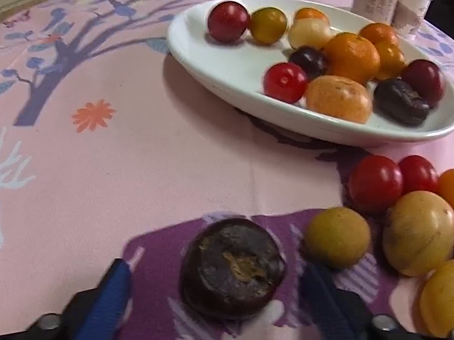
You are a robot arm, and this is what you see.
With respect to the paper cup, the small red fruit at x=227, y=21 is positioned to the left in the frame.
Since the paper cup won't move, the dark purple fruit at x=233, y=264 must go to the right in the image to meet it.
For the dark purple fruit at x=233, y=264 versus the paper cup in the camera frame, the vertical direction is down.
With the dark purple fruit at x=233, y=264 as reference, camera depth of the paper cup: farther.
